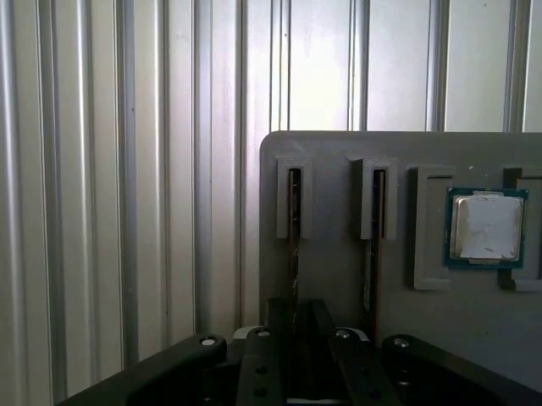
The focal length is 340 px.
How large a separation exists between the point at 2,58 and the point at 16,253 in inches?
4.02

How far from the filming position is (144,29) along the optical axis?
169 millimetres

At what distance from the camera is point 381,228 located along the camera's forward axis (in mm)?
144

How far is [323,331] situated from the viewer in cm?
11.8

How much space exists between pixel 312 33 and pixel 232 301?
0.14m

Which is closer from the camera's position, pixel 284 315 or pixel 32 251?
pixel 284 315

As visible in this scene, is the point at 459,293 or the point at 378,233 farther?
the point at 459,293

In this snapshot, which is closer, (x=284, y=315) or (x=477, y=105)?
(x=284, y=315)

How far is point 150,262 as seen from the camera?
0.18 meters

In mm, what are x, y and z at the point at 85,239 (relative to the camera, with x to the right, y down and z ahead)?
(-99, 18, 177)

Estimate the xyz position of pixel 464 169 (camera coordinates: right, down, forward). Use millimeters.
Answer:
(93, -18, 161)

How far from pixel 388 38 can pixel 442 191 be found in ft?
0.26

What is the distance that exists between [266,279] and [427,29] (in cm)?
14.8

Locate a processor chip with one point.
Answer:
(486,227)

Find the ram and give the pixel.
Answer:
[294, 253]

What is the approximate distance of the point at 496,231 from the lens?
15.1cm

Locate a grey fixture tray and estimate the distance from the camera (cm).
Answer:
(339,151), 16.2 cm

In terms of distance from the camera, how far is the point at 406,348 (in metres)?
0.10

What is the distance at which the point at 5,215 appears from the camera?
177mm

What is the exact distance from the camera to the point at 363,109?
167 millimetres
